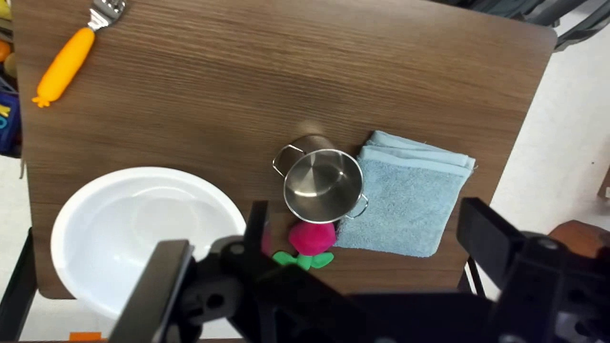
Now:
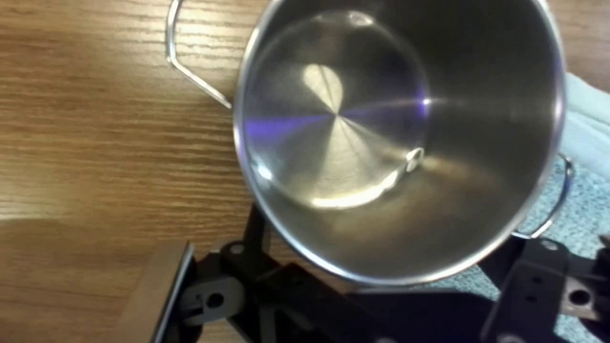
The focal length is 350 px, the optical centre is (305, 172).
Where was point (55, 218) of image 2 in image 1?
[233, 136]
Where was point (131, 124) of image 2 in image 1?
[268, 103]
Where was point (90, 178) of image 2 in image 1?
[249, 122]
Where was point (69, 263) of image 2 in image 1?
[236, 154]
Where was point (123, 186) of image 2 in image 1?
[261, 126]
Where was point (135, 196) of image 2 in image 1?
[265, 131]
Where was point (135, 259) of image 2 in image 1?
[261, 155]
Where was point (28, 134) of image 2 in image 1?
[227, 103]
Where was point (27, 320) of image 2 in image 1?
[216, 174]
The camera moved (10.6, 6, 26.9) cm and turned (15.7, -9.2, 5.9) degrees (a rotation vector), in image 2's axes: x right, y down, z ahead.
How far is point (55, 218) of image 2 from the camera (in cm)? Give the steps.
Same point in image 1: (233, 136)
Lens distortion: small
With the camera's turn undone = (233, 136) rotated by (-15.7, 9.2, -5.9) degrees = (292, 237)
Shift in x = 292 − 55 = 237 px
Pixels from centre = 292 − 305 = -13 px
Depth = (focal length × move right − pixels from centre × move ahead) / shift = (350 × 10.6 − (-13) × 26.9) / 237 = (3710 − (-349.7)) / 237 = 4059.7 / 237 = 17.1 cm
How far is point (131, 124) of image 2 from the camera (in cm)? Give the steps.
Same point in image 1: (268, 103)
Lens distortion: small
With the camera's turn undone = (268, 103) rotated by (-15.7, 9.2, -5.9) degrees = (323, 201)
Shift in x = 323 − 131 = 192 px
Pixels from centre = 323 − 305 = 18 px
Depth = (focal length × move right − pixels from centre × move ahead) / shift = (350 × 10.6 − 18 × 26.9) / 192 = (3710 − 484.2) / 192 = 3225.8 / 192 = 16.8 cm
